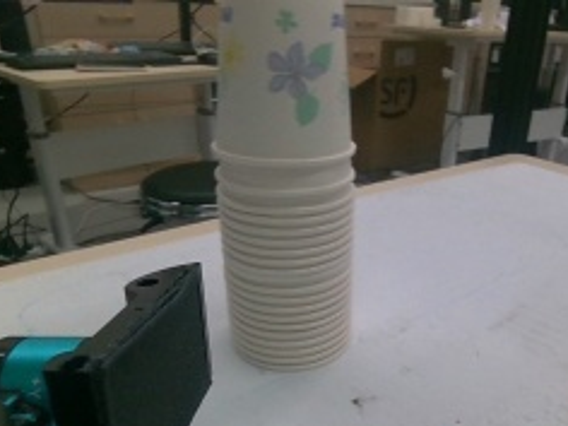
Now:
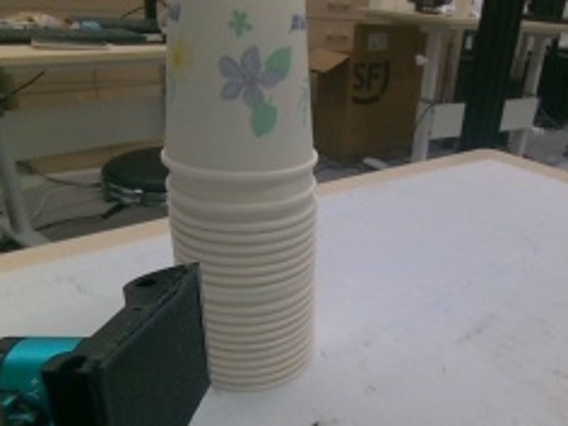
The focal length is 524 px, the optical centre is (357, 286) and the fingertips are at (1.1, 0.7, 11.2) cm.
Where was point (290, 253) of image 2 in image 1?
[330, 237]
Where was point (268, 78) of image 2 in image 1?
[311, 71]
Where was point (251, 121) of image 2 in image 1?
[295, 111]
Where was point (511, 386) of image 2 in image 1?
[544, 368]
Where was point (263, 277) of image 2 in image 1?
[304, 260]
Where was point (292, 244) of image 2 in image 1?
[332, 228]
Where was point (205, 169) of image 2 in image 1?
[253, 157]
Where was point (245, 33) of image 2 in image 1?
[291, 30]
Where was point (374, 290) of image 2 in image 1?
[408, 282]
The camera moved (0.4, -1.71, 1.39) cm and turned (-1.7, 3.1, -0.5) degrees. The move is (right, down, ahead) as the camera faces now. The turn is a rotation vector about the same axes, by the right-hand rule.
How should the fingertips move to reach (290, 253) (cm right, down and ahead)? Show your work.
Match in image 1: (330, 237)
Lens distortion: small
With the camera's turn undone = (330, 237) rotated by (1.7, -3.1, 0.5) degrees = (302, 221)
Parallax in y = 221 - 253 = -32 px
Pixels from centre = 221 - 286 = -65 px
Depth = (focal length * move down - pixels from centre * move ahead) / parallax = (524 * (-1.71) - (-65) * 1.39) / (-32) = (-896.04 - (-90.35)) / (-32) = -805.69 / (-32) = 25.2 cm
Right of the camera = (x - centre x) * depth / focal length = (290 - 357) * 25.2 / 524 = -3.2 cm
Down from the camera = (y - centre y) * depth / focal length = (253 - 286) * 25.2 / 524 = -1.6 cm
From the fingertips = (right, down, depth) - fingertips = (-3.2, -1.6, 25.2) - (1.1, 0.7, 11.2) = (-4.3, -2.3, 14.0) cm
Between the fingers? no
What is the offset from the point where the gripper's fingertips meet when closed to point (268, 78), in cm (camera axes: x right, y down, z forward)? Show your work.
Match in image 1: (311, 71)
Lens distortion: small
With the camera's turn undone = (311, 71) rotated by (1.7, -3.1, 0.5) degrees = (283, 51)
Parallax in y = 51 - 78 = -27 px
Pixels from centre = 51 - 286 = -235 px
Depth = (focal length * move down - pixels from centre * move ahead) / parallax = (524 * (-1.71) - (-235) * 1.39) / (-27) = (-896.04 - (-326.65)) / (-27) = -569.39 / (-27) = 21.1 cm
Right of the camera = (x - centre x) * depth / focal length = (268 - 357) * 21.1 / 524 = -3.6 cm
Down from the camera = (y - centre y) * depth / focal length = (78 - 286) * 21.1 / 524 = -8.4 cm
From the fingertips = (right, down, depth) - fingertips = (-3.6, -8.4, 21.1) - (1.1, 0.7, 11.2) = (-4.7, -9.1, 9.9) cm
Between the fingers? no
